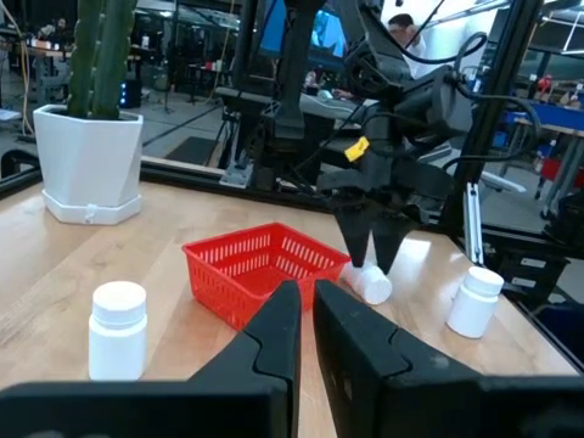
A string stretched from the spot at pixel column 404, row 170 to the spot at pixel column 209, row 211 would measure thirty-three centimetres.
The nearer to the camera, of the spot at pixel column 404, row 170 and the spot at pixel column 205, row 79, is the spot at pixel column 404, row 170.
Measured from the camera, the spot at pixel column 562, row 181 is four hundred thirty-one centimetres away.
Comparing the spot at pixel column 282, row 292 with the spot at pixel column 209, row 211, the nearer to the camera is the spot at pixel column 282, row 292.
